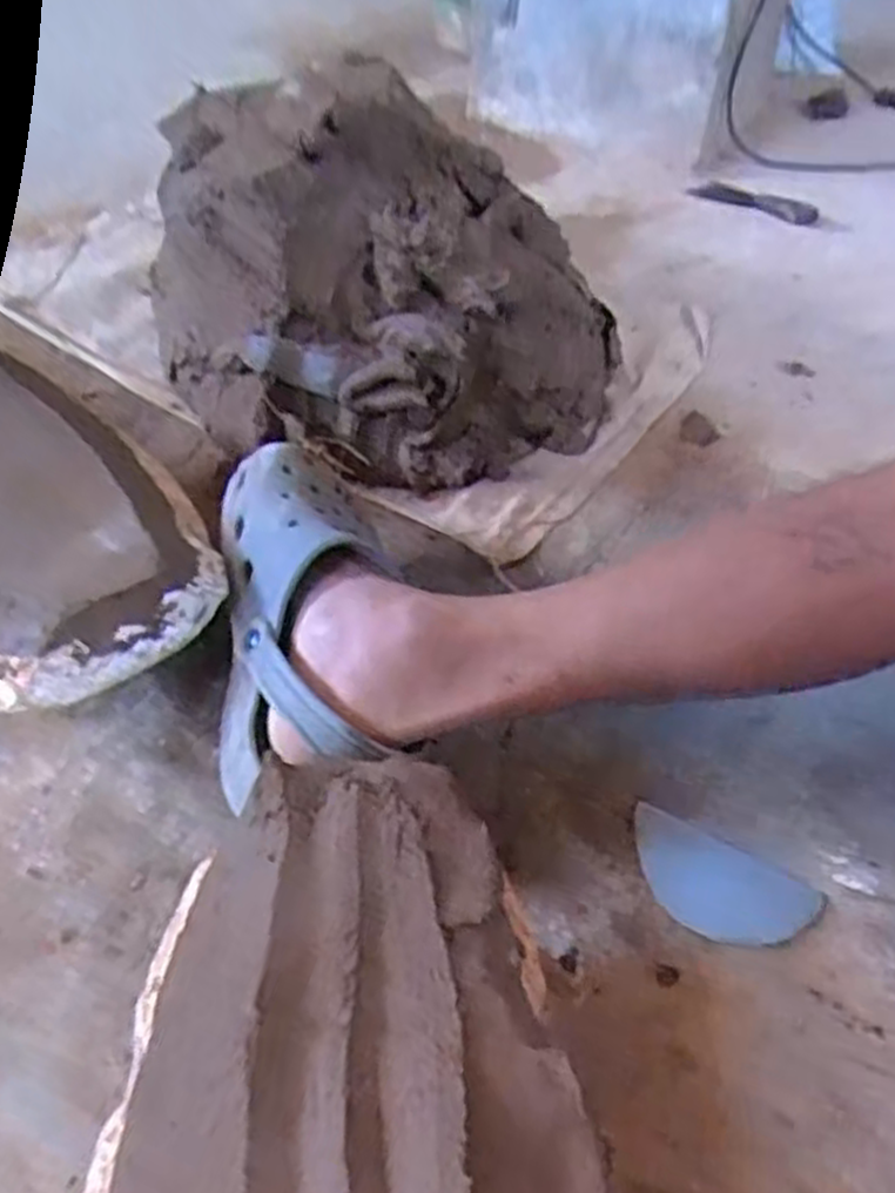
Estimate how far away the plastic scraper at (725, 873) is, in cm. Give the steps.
Edge pixels: (634, 821), (821, 915)
Real size ≈ 11.8 cm
Size in the image = sqrt((821 - 634)^2 + (915 - 821)^2) = 209 px
Focal length ≈ 940 px
Depth = focal length * real size / size in the image = 940 * 11.8 / 209 = 53.1 cm
